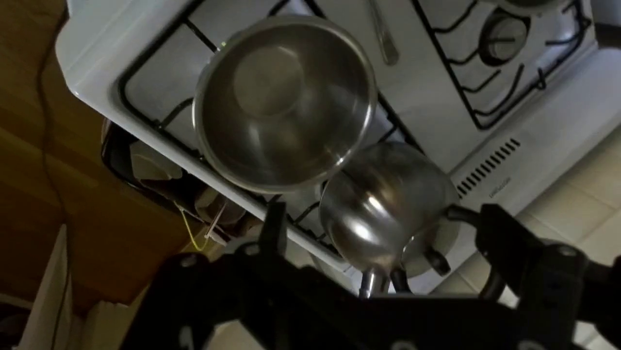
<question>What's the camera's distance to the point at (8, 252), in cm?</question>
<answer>131.4 centimeters</answer>
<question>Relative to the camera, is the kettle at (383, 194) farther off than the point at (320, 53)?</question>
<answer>yep</answer>
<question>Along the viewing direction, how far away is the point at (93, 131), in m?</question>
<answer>1.239 meters</answer>
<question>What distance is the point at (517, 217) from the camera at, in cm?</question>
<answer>64.4 centimeters</answer>
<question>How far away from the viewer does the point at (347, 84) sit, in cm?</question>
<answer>37.1 centimeters</answer>
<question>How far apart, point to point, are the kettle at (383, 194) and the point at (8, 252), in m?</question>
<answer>1.514 meters</answer>
